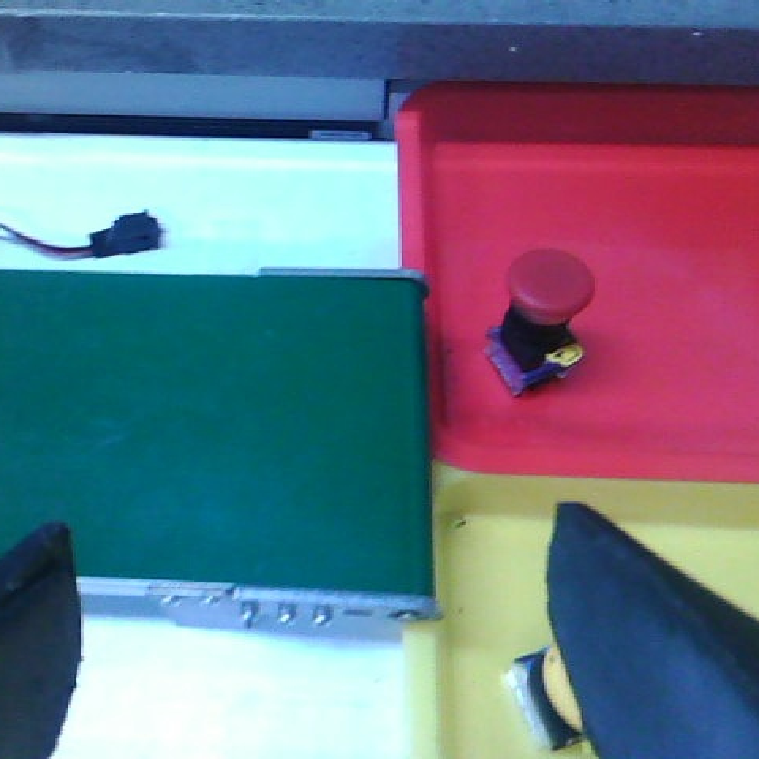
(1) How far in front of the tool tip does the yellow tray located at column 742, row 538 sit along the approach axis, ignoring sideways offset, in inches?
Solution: The gripper's remaining advance to be level with the yellow tray located at column 742, row 538 is 8.6 in.
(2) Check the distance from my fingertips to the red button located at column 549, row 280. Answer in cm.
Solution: The red button located at column 549, row 280 sits 26.7 cm from the gripper's fingertips.
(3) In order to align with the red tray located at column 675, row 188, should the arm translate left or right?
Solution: Measured against the claw, the red tray located at column 675, row 188 lies right.
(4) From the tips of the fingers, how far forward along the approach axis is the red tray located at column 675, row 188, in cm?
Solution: Ignoring sideways offset, the red tray located at column 675, row 188 is ahead of the fingertips along the approach axis by 38.4 cm.
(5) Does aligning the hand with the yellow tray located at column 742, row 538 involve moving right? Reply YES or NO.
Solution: YES
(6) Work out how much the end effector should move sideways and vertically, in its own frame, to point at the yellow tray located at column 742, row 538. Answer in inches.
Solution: The sideways and vertical offset from the gripper's axis to the yellow tray located at column 742, row 538 is 7.9 in to the right and 5.4 in down.
